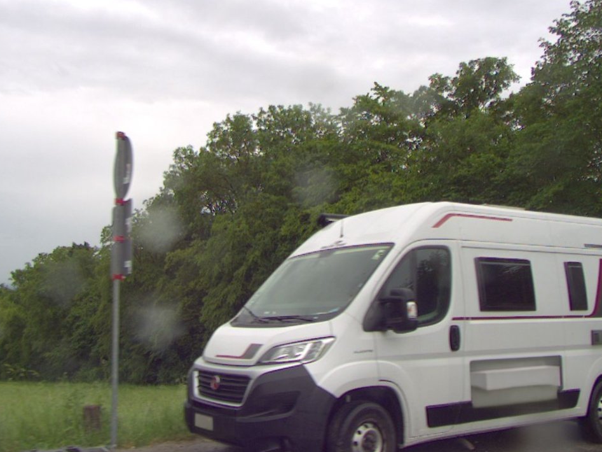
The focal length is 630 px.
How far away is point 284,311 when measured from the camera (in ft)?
17.4

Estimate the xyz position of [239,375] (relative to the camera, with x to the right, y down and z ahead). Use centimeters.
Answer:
(-52, 120, 513)

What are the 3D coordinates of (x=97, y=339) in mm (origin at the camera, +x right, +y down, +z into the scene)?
(-23669, 12554, 70060)

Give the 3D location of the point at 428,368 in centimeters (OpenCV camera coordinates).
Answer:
(111, 121, 561)

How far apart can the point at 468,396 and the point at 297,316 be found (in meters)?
1.92

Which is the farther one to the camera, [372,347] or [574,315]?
[574,315]

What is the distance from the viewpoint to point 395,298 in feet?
16.9

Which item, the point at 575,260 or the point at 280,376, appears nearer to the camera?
the point at 280,376

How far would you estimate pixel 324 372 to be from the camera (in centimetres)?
495

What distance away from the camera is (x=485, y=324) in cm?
609

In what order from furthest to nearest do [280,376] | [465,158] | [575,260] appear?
[465,158] > [575,260] > [280,376]

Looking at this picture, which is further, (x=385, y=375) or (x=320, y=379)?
(x=385, y=375)

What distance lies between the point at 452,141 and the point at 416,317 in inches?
959

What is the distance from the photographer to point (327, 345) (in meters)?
5.04

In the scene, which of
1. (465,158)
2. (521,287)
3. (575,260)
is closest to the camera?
(521,287)

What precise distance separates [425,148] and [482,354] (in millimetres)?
25550

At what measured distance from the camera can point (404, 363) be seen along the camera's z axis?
17.8 ft

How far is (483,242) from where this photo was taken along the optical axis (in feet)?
20.7

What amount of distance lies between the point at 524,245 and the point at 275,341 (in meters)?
2.94

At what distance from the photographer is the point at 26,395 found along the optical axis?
38092 millimetres

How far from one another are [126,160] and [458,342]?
345 centimetres

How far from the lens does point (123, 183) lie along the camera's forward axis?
19.2ft

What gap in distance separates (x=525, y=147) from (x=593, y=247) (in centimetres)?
1758
